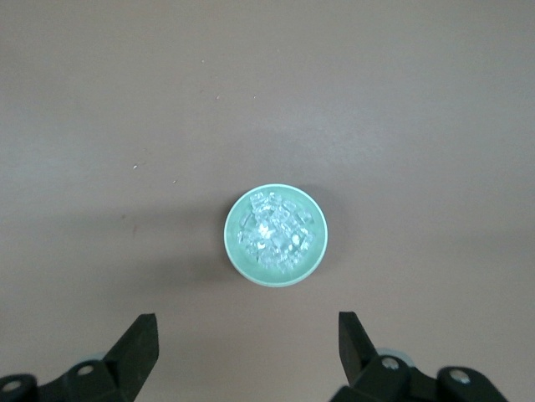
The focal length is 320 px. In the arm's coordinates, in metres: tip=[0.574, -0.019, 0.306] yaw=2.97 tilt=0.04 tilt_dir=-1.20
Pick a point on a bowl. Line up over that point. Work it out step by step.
Bowl: pixel (276, 238)
Spot straight below the gripper: (264, 229)
Gap right in the image ≈ 0.016 m
Gap up in the image ≈ -0.012 m
Image right, in the arm's axes = (cos(yaw), sin(yaw)) = (cos(2.97), sin(2.97)) = (-0.985, 0.171)
Image up, in the arm's axes = (-sin(yaw), cos(yaw)) = (-0.171, -0.985)
Move = gap right · image right + gap up · image up = 0.016 · (-0.985, 0.171) + (-0.012) · (-0.171, -0.985) = (-0.014, 0.015) m
Target = tip + move = (0.574, -0.019) + (-0.014, 0.015) = (0.560, -0.004) m
Distance to move = √((-0.014)² + 0.015²) = 0.021 m
Lined up before the move (within 0.02 m)? 0.021 ≥ 0.02, so no
